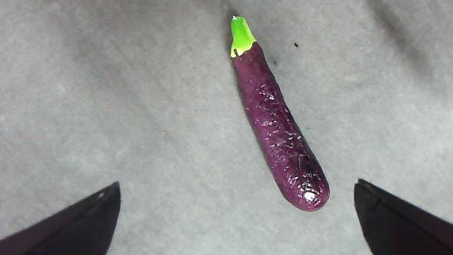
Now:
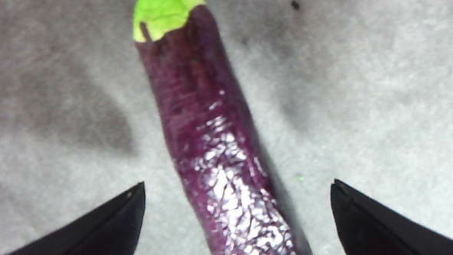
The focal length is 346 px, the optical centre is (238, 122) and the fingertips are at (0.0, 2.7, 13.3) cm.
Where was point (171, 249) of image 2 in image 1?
[244, 170]
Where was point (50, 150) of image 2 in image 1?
[189, 114]
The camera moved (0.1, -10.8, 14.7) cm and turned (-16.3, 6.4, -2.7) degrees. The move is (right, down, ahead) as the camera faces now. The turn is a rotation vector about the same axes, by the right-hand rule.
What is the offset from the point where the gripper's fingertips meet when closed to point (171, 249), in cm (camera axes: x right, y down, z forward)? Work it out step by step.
Same point in image 1: (244, 170)
Lens distortion: small
Without the rotation = (244, 170) rotated by (16.3, -6.4, 2.7) degrees = (205, 70)
Disparity in y = 70 - 249 = -179 px
Pixels from centre = 70 - 122 = -52 px
Depth = (focal length × move down - pixels from centre × move ahead) / disparity = (346 × (-10.8) - (-52) × 14.7) / (-179) = (-3736.8 - (-764.4)) / (-179) = -2972.4 / (-179) = 16.6 cm
Right of the camera = (x - centre x) × depth / focal length = (171 - 238) × 16.6 / 346 = -3.2 cm
Down from the camera = (y - centre y) × depth / focal length = (249 - 122) × 16.6 / 346 = 6.1 cm
From the fingertips = (right, down, depth) - fingertips = (-3.2, 6.1, 16.6) - (0.0, 2.7, 13.3) = (-3.2, 3.4, 3.3) cm
Would the fingertips close on that exact spot? no
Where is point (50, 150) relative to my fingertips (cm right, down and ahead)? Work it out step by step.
Same point in image 1: (189, 114)
Lens distortion: small
Without the rotation = (189, 114) rotated by (16.3, -6.4, 2.7) degrees = (148, 7)
Disparity in y = 7 - 150 = -143 px
Pixels from centre = 7 - 122 = -115 px
Depth = (focal length × move down - pixels from centre × move ahead) / disparity = (346 × (-10.8) - (-115) × 14.7) / (-143) = (-3736.8 - (-1690.5)) / (-143) = -2046.3 / (-143) = 14.3 cm
Right of the camera = (x - centre x) × depth / focal length = (50 - 238) × 14.3 / 346 = -7.8 cm
Down from the camera = (y - centre y) × depth / focal length = (150 - 122) × 14.3 / 346 = 1.2 cm
From the fingertips = (right, down, depth) - fingertips = (-7.8, 1.2, 14.3) - (0.0, 2.7, 13.3) = (-7.8, -1.5, 1.0) cm
Would the fingertips close on that exact spot? no
